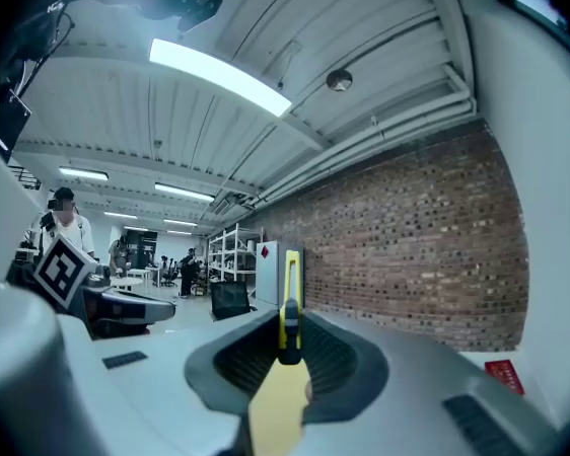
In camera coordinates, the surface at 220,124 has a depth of 1.61m.
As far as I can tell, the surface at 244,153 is 2.18m from the camera.
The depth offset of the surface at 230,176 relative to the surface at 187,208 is -0.95m.
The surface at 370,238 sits 1.55m from the camera.
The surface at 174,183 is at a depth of 2.90m.
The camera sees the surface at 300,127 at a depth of 1.58m.
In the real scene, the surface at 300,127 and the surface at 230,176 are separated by 1.74m, point to point.
